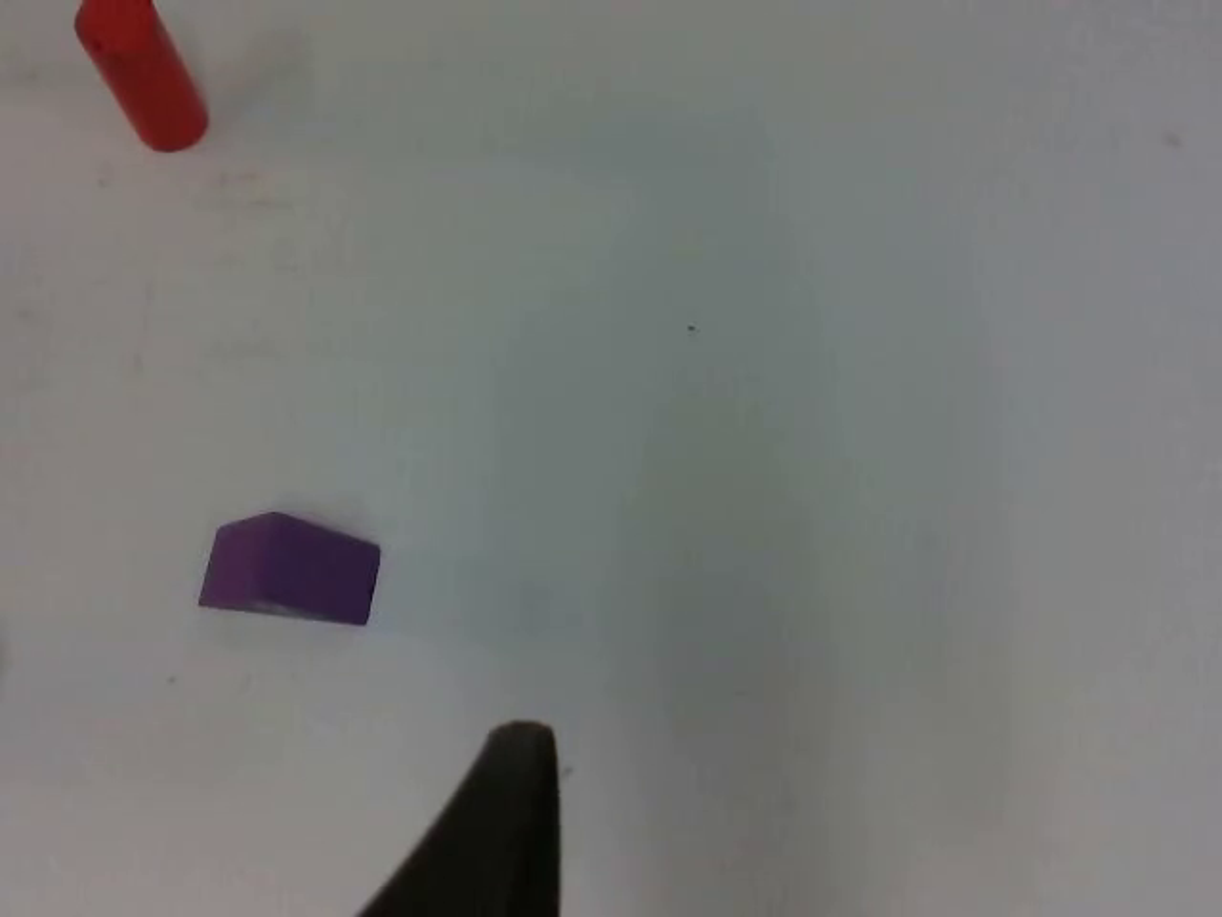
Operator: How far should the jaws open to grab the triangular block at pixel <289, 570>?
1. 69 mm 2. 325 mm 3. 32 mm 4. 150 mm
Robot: 3
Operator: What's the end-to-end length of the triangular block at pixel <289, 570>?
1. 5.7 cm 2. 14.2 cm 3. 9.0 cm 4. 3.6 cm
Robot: 1
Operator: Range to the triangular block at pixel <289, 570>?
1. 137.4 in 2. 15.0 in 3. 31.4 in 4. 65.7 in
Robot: 2
